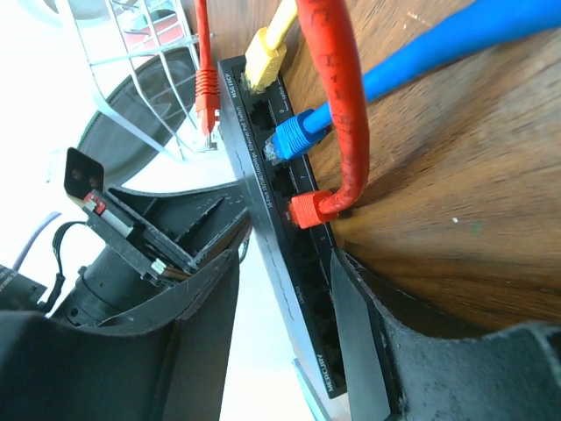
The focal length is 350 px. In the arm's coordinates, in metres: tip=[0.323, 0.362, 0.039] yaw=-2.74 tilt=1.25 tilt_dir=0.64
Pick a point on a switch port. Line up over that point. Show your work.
Switch port: pixel (280, 184)
Going straight down, the gripper lands at: (297, 253)
Error right in the picture ≈ -0.029 m
Error up in the picture ≈ 0.011 m
Picture right, in the arm's axes = (cos(yaw), sin(yaw)) = (cos(-2.74), sin(-2.74)) = (-0.920, -0.391)
Picture up, in the arm's axes = (-sin(yaw), cos(yaw)) = (0.391, -0.920)
Move = error right · picture right + error up · picture up = -0.029 · (-0.920, -0.391) + 0.011 · (0.391, -0.920) = (0.031, 0.001) m
Goal = tip + move = (0.323, 0.362) + (0.031, 0.001) = (0.354, 0.363) m
Length of the move = √(0.031² + 0.001²) = 0.031 m
Lined up to begin with (within 0.02 m)? 0.031 ≥ 0.02, so no
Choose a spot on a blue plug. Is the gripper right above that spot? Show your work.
Blue plug: pixel (294, 141)
Going straight down, the gripper lands at: (297, 253)
Error right in the picture ≈ -0.027 m
Error up in the picture ≈ 0.041 m
Picture right, in the arm's axes = (cos(yaw), sin(yaw)) = (cos(-2.74), sin(-2.74)) = (-0.920, -0.391)
Picture up, in the arm's axes = (-sin(yaw), cos(yaw)) = (0.391, -0.920)
Move = error right · picture right + error up · picture up = -0.027 · (-0.920, -0.391) + 0.041 · (0.391, -0.920) = (0.041, -0.027) m
Goal = tip + move = (0.323, 0.362) + (0.041, -0.027) = (0.364, 0.335) m
Length of the move = √(0.041² + (-0.027)²) = 0.049 m
Lined up (within 0.02 m)? 0.049 ≥ 0.02, so no
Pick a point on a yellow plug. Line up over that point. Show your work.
Yellow plug: pixel (264, 57)
Going straight down, the gripper lands at: (297, 253)
Error right in the picture ≈ -0.051 m
Error up in the picture ≈ 0.060 m
Picture right, in the arm's axes = (cos(yaw), sin(yaw)) = (cos(-2.74), sin(-2.74)) = (-0.920, -0.391)
Picture up, in the arm's axes = (-sin(yaw), cos(yaw)) = (0.391, -0.920)
Move = error right · picture right + error up · picture up = -0.051 · (-0.920, -0.391) + 0.060 · (0.391, -0.920) = (0.070, -0.035) m
Goal = tip + move = (0.323, 0.362) + (0.070, -0.035) = (0.393, 0.327) m
Length of the move = √(0.070² + (-0.035)²) = 0.078 m
Lined up to begin with (within 0.02 m)? 0.078 ≥ 0.02, so no
